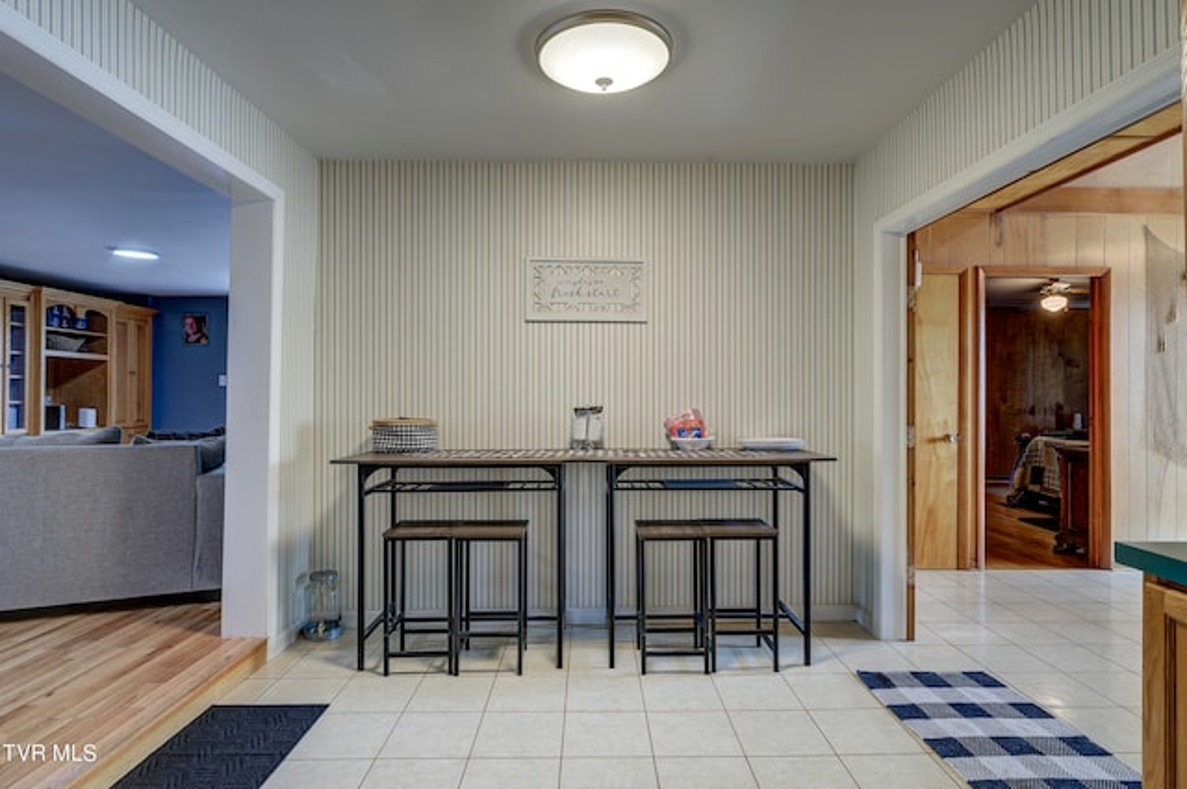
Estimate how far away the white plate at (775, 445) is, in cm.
316.0
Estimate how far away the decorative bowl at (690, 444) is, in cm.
321.1
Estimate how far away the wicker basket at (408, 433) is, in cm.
306.2
